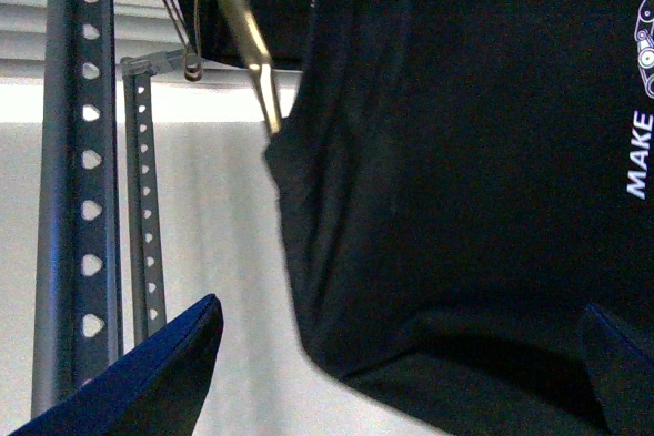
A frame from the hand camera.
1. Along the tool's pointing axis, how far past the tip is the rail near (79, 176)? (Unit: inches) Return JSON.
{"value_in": 10.9}
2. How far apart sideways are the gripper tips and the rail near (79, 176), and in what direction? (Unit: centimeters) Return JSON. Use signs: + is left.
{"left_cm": 25.2}
